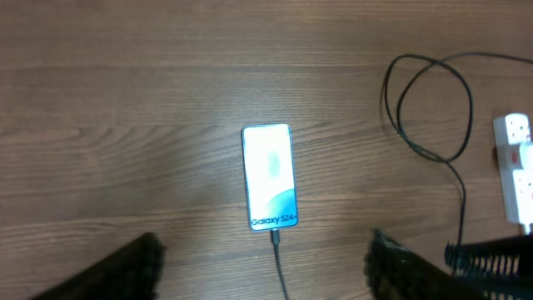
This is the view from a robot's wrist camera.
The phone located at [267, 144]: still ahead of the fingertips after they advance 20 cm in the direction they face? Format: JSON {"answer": true}
